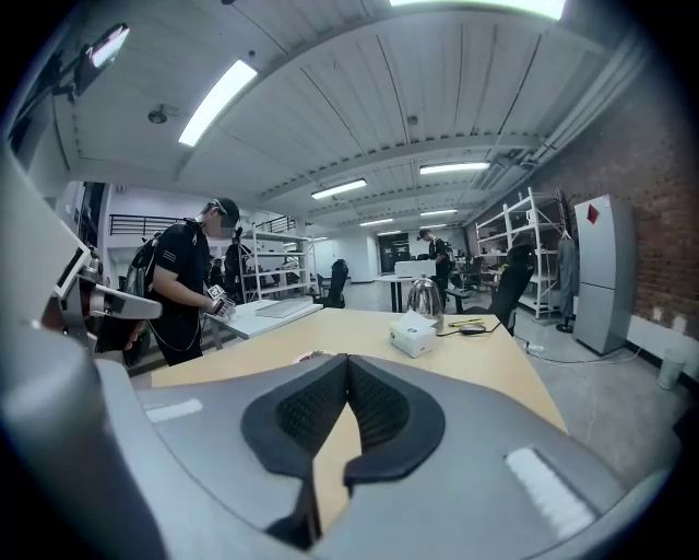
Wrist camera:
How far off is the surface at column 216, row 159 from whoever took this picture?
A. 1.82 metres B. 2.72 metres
A. 1.82 metres
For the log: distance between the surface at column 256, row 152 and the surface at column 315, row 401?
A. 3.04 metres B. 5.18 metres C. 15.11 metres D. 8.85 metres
A. 3.04 metres
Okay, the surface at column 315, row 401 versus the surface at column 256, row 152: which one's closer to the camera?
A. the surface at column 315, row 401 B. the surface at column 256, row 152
A. the surface at column 315, row 401
